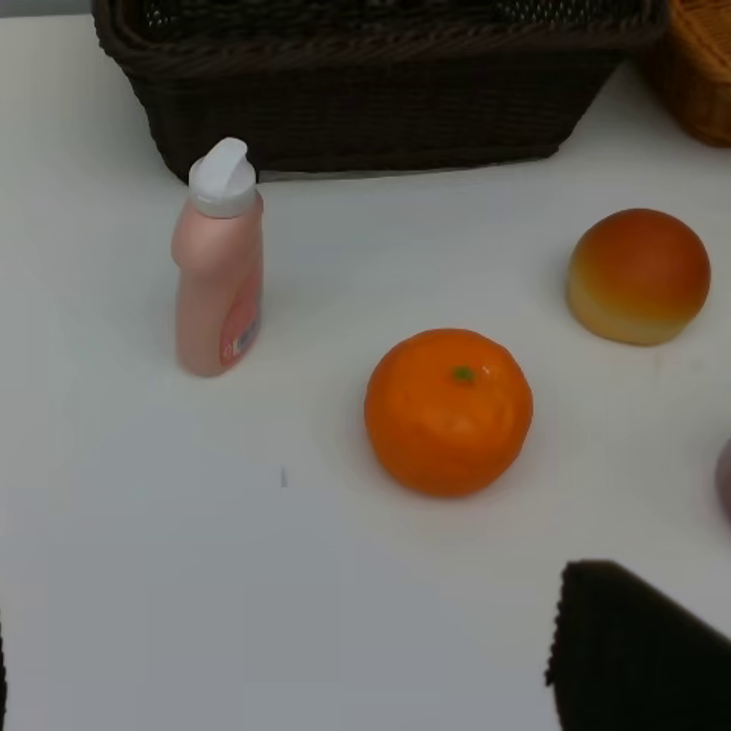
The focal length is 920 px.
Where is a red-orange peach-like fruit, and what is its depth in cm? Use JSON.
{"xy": [640, 277], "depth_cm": 44.7}
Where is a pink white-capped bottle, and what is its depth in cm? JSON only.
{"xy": [218, 267], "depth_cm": 39.6}
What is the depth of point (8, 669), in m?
0.363
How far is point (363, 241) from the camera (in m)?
0.509
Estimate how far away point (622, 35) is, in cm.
46.6
